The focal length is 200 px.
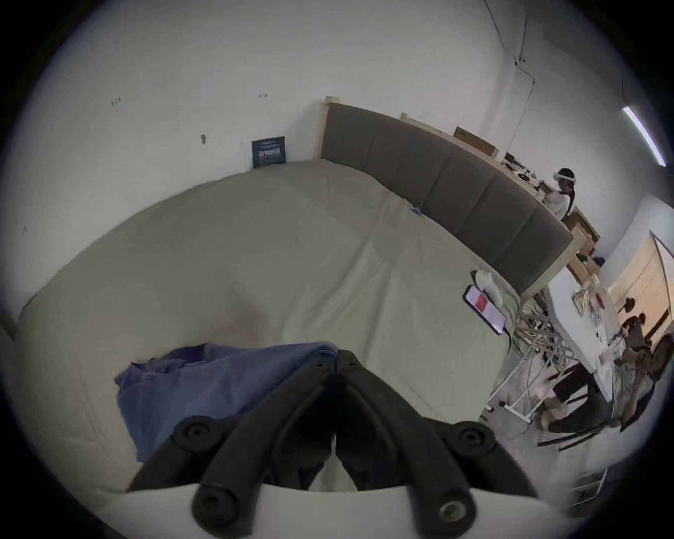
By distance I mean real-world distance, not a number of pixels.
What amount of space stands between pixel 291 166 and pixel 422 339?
34.75 inches

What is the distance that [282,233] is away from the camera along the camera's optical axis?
1.660 feet

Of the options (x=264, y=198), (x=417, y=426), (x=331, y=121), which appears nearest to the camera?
(x=417, y=426)

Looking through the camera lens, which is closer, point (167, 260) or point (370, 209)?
point (167, 260)

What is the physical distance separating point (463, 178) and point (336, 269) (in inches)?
19.67

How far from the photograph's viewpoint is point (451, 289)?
48.4 centimetres

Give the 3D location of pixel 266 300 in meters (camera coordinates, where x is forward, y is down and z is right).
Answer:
(0.374, 0.060, -0.140)

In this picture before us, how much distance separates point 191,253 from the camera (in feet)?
1.35

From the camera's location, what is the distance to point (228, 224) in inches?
19.84

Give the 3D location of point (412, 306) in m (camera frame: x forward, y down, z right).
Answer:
(0.427, 0.083, 0.171)

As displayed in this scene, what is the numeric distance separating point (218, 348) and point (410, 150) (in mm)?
793

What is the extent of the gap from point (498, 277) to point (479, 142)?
8.876ft

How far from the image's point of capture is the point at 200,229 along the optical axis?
474 millimetres

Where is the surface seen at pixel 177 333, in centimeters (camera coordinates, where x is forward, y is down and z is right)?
(28.5, 11.9, -30.3)

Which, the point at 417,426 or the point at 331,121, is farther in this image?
the point at 331,121

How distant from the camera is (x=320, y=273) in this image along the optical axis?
0.44 meters

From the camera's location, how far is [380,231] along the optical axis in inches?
22.18

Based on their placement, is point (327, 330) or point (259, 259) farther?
point (259, 259)

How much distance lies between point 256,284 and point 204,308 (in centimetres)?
12.1

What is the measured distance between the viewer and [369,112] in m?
0.64

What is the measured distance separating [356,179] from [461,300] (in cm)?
58.5

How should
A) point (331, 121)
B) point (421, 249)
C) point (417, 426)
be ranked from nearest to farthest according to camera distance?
point (417, 426), point (421, 249), point (331, 121)

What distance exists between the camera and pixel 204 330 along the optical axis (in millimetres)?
305
